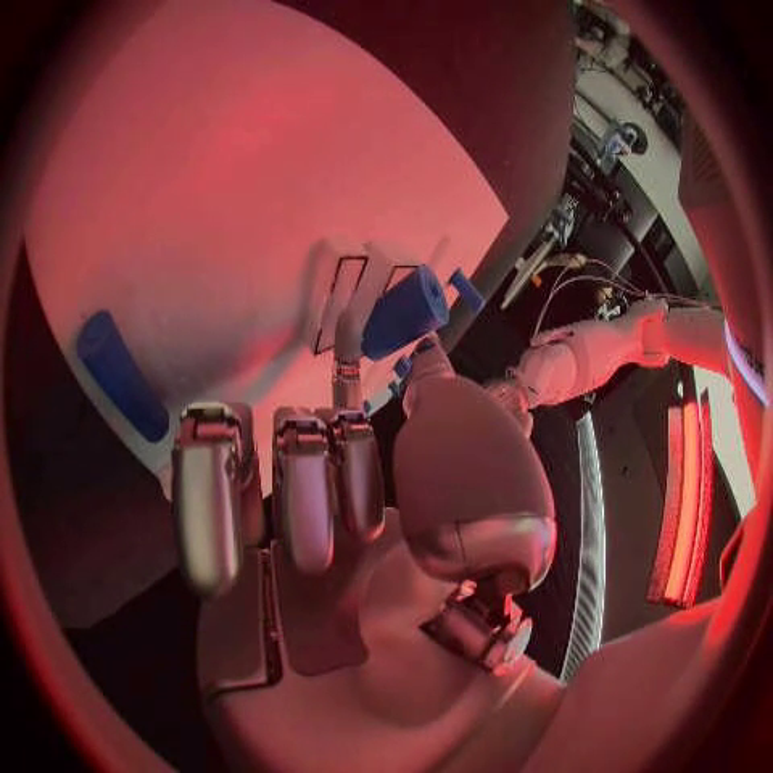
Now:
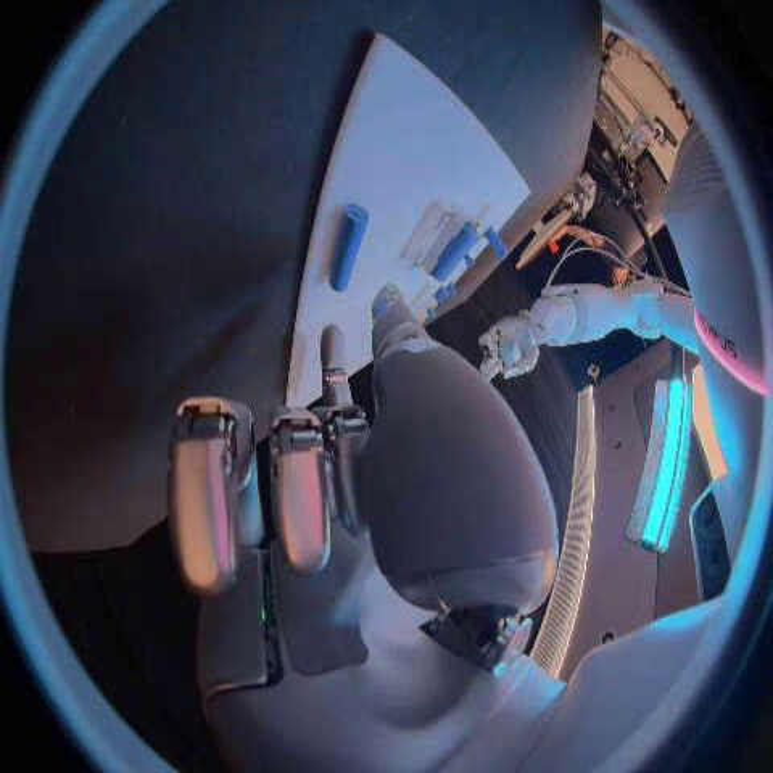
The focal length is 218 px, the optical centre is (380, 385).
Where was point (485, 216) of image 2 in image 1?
[443, 253]
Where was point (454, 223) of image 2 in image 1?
[374, 274]
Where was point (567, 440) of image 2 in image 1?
[569, 477]
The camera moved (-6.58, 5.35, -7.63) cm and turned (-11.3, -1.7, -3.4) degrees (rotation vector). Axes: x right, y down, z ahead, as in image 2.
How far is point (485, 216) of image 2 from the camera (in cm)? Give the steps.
Match in image 1: (443, 253)
Lens distortion: too large to triangulate
Depth by eye ≈ 23.9 cm
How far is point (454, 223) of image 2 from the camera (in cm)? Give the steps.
Match in image 1: (374, 274)
Lens distortion: too large to triangulate
Depth by eye ≈ 17.4 cm
